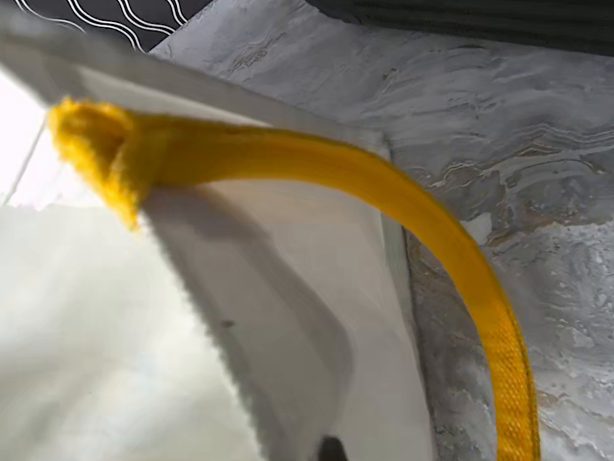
point 149,31 depth value ... 0.56 m
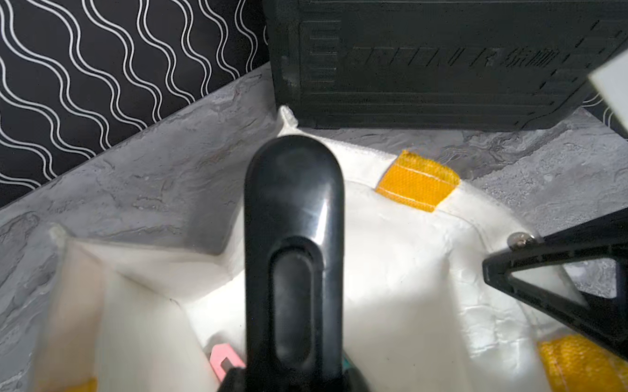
point 591,163 depth value ... 0.42 m
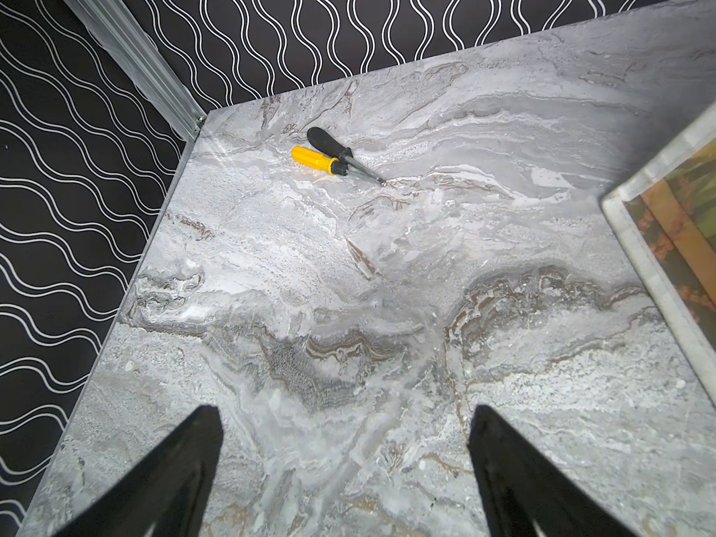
point 664,306 depth value ... 0.22 m
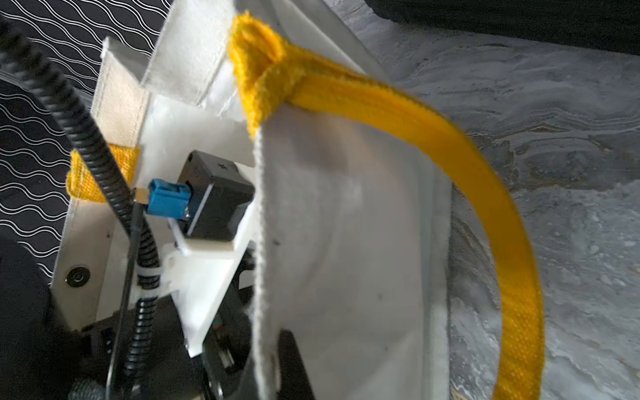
point 604,49 depth value ... 0.21 m
